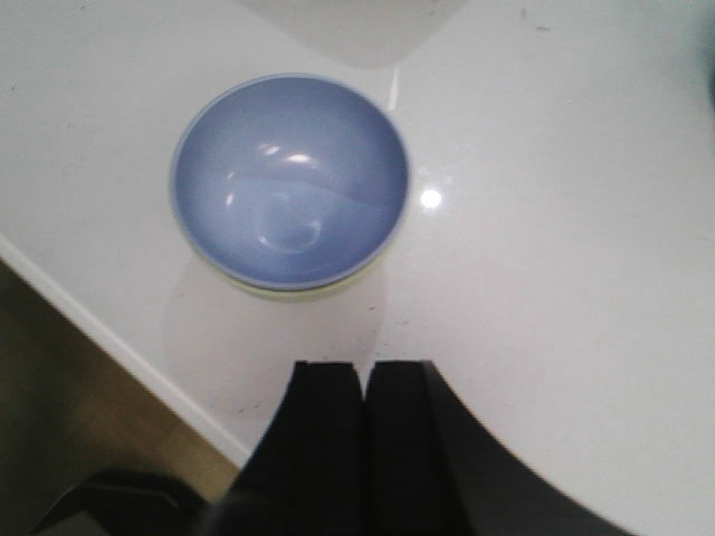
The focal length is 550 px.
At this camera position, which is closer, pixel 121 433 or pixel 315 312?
pixel 315 312

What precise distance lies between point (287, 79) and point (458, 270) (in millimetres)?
163

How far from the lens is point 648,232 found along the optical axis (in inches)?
15.00

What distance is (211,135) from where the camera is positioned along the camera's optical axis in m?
0.329

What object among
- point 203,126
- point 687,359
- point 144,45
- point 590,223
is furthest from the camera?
point 144,45

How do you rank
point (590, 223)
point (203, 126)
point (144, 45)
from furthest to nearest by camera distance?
point (144, 45)
point (590, 223)
point (203, 126)

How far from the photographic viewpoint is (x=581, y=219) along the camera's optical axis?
0.384 m

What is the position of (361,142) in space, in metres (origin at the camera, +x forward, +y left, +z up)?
(0.348, -0.005, 0.071)

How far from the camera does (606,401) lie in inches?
12.99

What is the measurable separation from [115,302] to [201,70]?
7.81 inches

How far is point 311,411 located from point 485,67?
411 millimetres

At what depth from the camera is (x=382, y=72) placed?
1.455 ft

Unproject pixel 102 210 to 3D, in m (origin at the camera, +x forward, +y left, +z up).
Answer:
(0.379, 0.172, 0.031)

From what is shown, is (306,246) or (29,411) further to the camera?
(29,411)

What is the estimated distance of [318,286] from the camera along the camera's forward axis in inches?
11.43

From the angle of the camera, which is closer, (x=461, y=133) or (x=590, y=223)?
(x=590, y=223)

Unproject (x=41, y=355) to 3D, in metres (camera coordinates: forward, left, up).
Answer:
(1.099, 0.617, -0.199)

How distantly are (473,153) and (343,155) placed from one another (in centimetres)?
10.8

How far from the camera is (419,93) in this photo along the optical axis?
1.424 feet

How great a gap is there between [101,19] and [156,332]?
28.2 cm

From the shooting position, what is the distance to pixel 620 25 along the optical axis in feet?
1.544

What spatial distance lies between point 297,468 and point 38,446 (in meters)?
1.152

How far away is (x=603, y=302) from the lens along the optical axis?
358 mm
